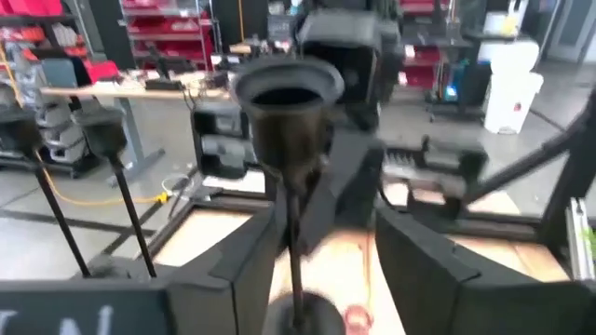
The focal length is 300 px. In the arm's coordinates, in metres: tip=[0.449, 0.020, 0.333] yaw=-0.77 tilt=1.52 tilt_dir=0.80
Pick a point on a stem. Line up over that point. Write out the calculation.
Stem: at (293, 244)
Where the gripper would land: (328, 223)
Error right in the picture ~ -0.013 m
Error up in the picture ~ 0.016 m (as if seen from straight overhead; perspective puts the point's pixel below the landing spot)
Picture right, in the arm's axes = (cos(yaw), sin(yaw)) = (cos(-0.77), sin(-0.77)) = (0.718, -0.696)
Picture up, in the arm's axes = (-sin(yaw), cos(yaw)) = (0.696, 0.718)
Move = error right * picture right + error up * picture up = -0.013 * (0.718, -0.696) + 0.016 * (0.696, 0.718) = (0.002, 0.021) m
New position = tip + move = (0.449, 0.020) + (0.002, 0.021) = (0.451, 0.041) m
Distance to move = sqrt(0.002**2 + 0.021**2) = 0.021 m
Lined up to begin with (within 0.02 m)? 0.021 >= 0.02, so no
